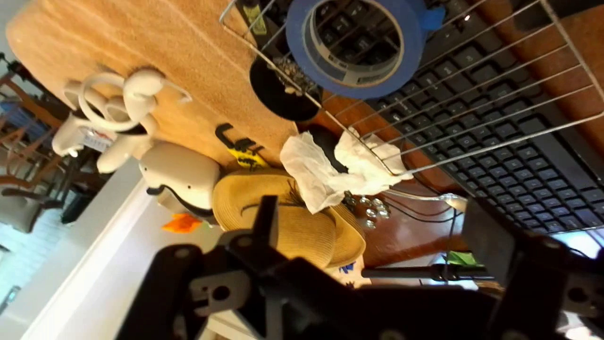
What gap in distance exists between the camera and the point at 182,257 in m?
0.104

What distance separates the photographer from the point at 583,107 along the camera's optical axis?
30.1 cm

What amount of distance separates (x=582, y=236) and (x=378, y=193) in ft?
0.863

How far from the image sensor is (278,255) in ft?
0.348

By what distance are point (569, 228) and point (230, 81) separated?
455mm

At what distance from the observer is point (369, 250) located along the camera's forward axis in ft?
2.604

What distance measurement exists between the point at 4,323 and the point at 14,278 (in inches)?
89.09

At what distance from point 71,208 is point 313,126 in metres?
3.526

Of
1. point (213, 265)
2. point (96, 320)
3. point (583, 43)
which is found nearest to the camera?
point (213, 265)

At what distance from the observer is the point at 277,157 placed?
577mm

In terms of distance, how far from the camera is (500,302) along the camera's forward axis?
79 mm

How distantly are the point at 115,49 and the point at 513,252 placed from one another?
55.0 centimetres

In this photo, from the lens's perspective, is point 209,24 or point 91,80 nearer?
point 209,24

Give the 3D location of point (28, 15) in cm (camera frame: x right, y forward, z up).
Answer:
(-41.2, 51.7, 23.2)

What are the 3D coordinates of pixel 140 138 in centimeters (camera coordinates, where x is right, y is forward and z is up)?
(-31.2, 65.9, 6.3)

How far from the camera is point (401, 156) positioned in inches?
17.58

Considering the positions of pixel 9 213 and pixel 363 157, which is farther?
pixel 9 213

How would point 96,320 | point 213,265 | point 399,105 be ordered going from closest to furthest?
1. point 213,265
2. point 399,105
3. point 96,320

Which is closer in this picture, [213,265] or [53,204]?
[213,265]

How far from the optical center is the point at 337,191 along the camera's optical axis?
1.782 ft

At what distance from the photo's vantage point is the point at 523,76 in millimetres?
290

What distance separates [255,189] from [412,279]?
1.241 ft

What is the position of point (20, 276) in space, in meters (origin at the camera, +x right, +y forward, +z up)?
(-2.615, 3.191, -0.971)
